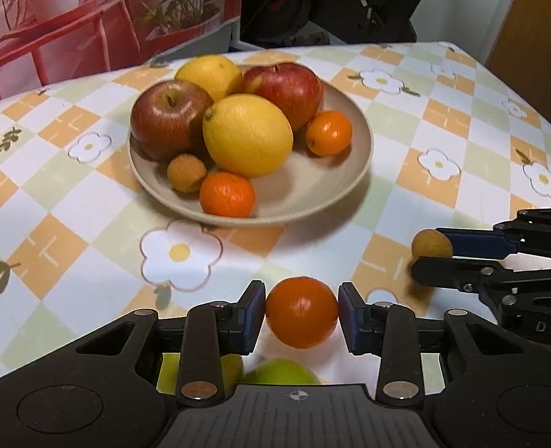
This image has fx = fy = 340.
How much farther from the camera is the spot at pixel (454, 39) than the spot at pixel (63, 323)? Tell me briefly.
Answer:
35.8 inches.
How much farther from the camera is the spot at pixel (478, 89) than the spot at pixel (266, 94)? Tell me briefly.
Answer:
5.8 inches.
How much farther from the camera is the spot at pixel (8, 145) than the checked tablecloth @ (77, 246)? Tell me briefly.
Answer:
2.3 inches.
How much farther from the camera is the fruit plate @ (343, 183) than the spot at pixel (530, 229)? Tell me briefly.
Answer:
2.9 inches.
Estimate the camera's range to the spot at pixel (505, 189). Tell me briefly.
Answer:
Estimated at 10.7 inches.
